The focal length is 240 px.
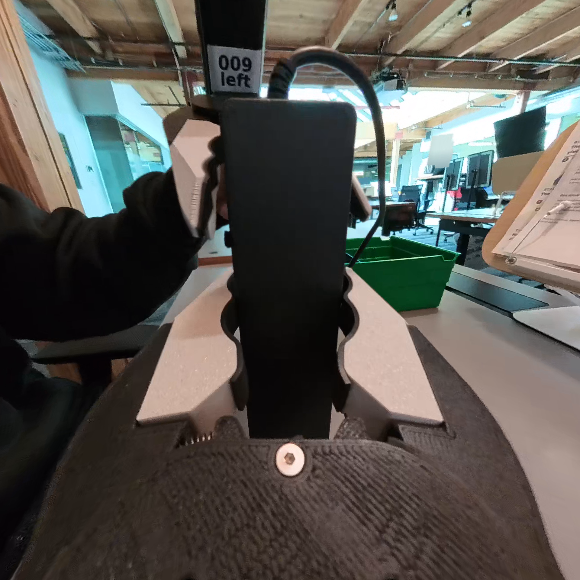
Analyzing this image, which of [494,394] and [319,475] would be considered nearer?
[319,475]

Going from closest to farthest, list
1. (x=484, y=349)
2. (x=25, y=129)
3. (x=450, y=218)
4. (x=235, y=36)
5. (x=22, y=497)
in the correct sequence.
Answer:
(x=235, y=36), (x=22, y=497), (x=484, y=349), (x=25, y=129), (x=450, y=218)

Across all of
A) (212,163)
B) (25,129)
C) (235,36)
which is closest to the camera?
(212,163)

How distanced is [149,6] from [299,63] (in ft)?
17.74

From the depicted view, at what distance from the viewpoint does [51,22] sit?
343.7 centimetres

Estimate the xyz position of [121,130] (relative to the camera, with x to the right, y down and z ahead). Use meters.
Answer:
(-3.261, -3.092, 4.712)

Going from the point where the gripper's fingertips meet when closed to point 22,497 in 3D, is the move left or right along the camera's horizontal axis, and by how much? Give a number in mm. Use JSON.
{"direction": "left", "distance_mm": 240}

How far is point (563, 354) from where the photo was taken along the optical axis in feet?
1.03

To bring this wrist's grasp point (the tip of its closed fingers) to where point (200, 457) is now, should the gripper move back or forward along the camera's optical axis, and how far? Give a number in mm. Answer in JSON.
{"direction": "back", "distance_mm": 103}

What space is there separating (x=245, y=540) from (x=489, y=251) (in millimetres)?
500

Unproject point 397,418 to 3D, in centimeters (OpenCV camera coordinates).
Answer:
(2.7, 3.2, 6.1)

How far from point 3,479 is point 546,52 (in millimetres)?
8353

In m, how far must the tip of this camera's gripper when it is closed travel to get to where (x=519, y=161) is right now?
2.11

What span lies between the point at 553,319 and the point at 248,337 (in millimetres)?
520

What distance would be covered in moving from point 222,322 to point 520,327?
478mm

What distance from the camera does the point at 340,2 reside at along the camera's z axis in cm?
347.4

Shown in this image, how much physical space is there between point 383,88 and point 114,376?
5.89 meters

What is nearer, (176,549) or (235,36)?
(176,549)

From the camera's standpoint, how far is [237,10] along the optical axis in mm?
153

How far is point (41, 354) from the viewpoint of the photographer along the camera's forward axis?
0.41 m

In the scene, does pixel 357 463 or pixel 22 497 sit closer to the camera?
pixel 357 463

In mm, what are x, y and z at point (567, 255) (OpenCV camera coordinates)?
(337, -42, 296)

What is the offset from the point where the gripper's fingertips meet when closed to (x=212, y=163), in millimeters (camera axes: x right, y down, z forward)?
(-41, -52, -25)

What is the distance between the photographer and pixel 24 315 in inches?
10.29

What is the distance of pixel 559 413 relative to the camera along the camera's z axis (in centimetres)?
23.4

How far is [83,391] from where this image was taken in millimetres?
343

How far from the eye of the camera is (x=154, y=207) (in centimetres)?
23.3
